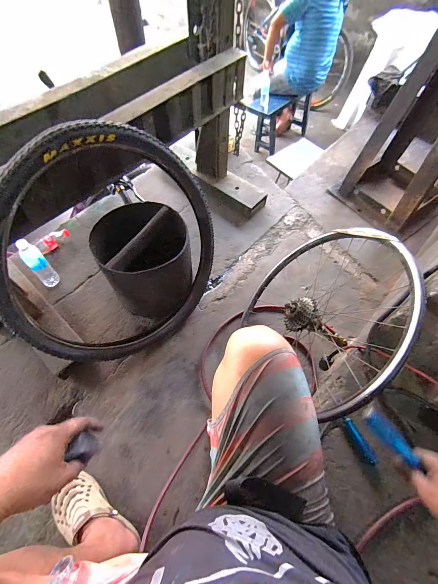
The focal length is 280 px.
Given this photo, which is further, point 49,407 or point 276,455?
point 49,407

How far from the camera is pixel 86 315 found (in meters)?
1.046

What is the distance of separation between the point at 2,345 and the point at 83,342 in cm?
31.4

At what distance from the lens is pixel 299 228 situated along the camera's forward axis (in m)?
1.287

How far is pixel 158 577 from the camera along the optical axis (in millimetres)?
287

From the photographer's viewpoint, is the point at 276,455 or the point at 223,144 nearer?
the point at 276,455

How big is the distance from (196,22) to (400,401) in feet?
4.141

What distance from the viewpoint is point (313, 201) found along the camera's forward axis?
4.597 ft

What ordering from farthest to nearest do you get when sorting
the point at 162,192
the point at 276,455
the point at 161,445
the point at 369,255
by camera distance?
the point at 162,192 → the point at 369,255 → the point at 161,445 → the point at 276,455

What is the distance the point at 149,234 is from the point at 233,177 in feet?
2.022

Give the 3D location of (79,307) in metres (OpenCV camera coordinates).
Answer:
(-0.533, 0.066, 1.064)

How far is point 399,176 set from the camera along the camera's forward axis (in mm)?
1483

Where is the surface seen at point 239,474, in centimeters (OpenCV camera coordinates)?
(3.3, 29.0, 41.6)

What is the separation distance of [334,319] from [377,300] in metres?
0.234

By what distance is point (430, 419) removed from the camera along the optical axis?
0.656 metres

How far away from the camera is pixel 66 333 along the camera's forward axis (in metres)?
0.930

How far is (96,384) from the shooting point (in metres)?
0.914

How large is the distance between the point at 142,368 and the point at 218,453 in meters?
0.569

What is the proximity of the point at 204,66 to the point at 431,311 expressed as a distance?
0.926m

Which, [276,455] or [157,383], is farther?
[157,383]

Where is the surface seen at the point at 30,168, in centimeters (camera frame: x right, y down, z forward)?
(-39.4, -25.4, 60.6)

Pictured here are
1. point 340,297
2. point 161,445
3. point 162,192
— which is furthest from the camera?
point 162,192

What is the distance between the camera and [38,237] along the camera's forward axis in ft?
3.771
